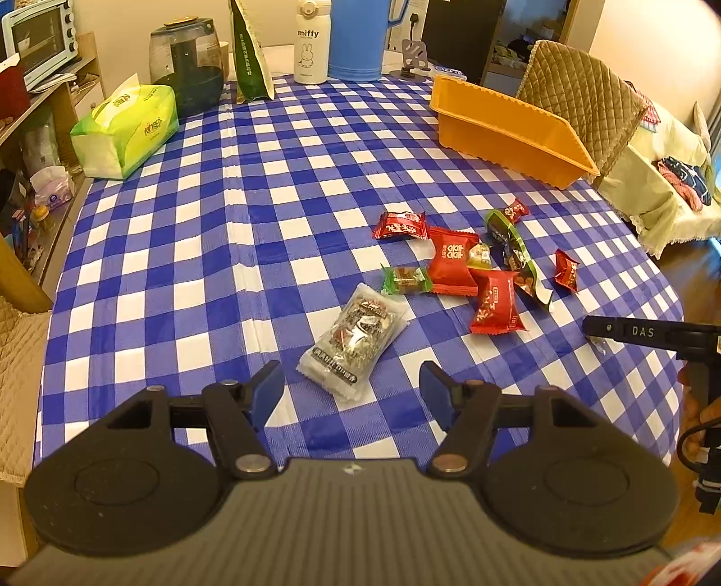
Prompt: How much distance separates the camera from the surface at <447, 2>, in centimeters?
Response: ~79.7 centimeters

Prompt: Between the surface at <180, 133> and the blue jug at <356, 40>, which is further from where the shot was taken?
Response: The blue jug at <356, 40>

Prompt: Is the torn green-and-silver wrapper at <518, 258> more remote from the camera than the surface at <212, 173>? Write 1 for yes and 0 for no.
Response: 0

Prompt: is the blue-checked tablecloth at <234, 253> more distant from the lens than the green pouch at <253, 54>
Write 1 for yes and 0 for no.
Response: 0

Prompt: What is the depth value of the grey sunflower-seed packet at <356, 343>, in centimeters?
Response: ~22.8 centimeters

Prompt: What's the distance from my viewpoint to the dark jar at <189, 62>, in centimeters?
Response: ~39.7 centimeters

Prompt: Which is closer to the camera if you compare the surface at <409, 143> and the tissue pack at <124, 130>?
Response: The tissue pack at <124, 130>

Prompt: How far into the scene is the white bottle at <311, 45>, counting from the camera, in centimeters?
Response: ~50.1 centimeters

